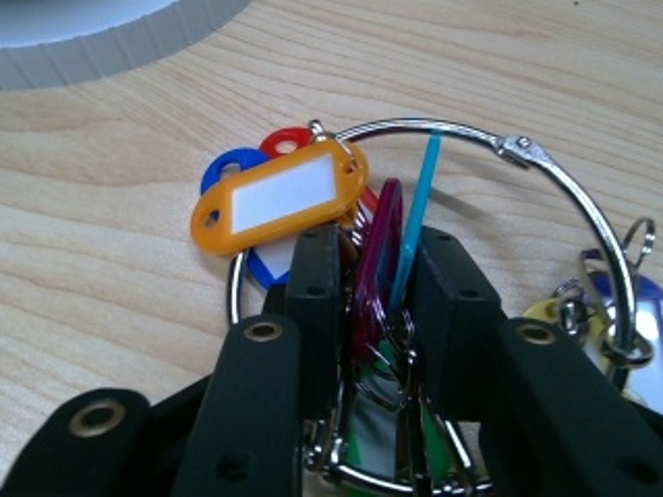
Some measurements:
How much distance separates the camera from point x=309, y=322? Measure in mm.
73 mm
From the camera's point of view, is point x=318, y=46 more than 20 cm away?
no
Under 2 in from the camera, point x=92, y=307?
no
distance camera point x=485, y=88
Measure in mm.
145 mm
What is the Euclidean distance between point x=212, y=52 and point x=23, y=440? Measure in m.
0.122 m
